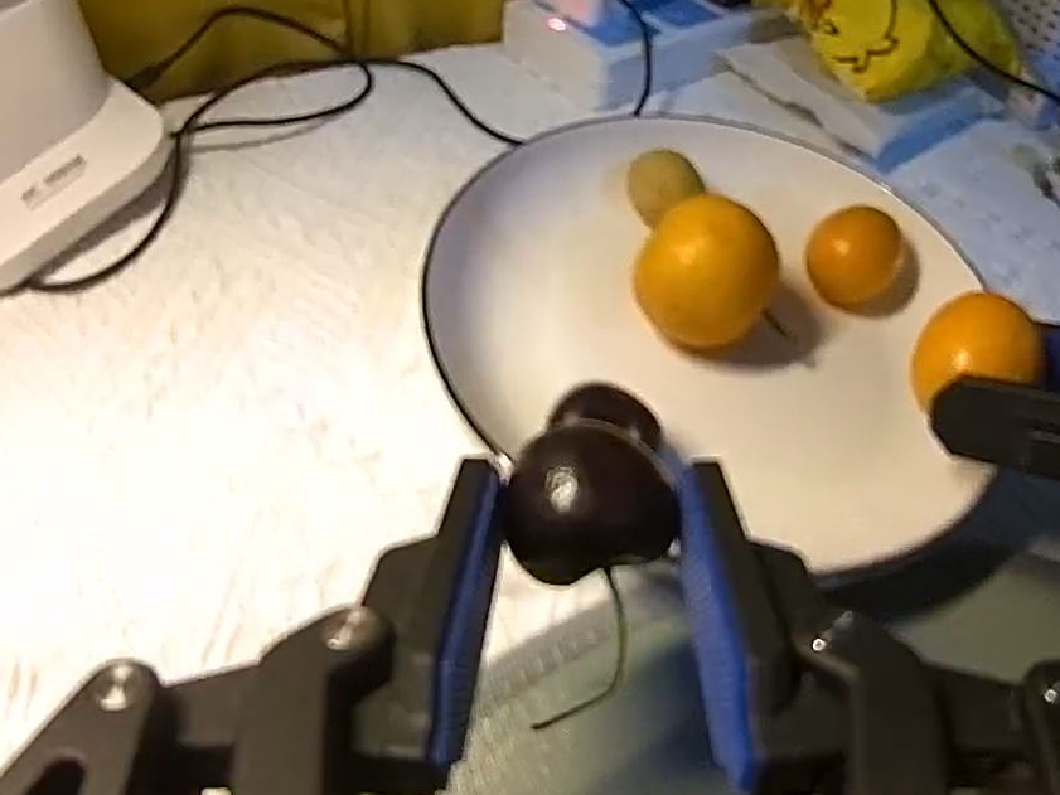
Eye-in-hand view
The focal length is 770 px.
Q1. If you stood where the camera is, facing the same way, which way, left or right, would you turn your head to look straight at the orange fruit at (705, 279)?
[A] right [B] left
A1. A

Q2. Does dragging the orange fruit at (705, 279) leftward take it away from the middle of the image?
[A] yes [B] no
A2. B

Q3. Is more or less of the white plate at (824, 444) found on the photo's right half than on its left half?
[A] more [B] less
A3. A

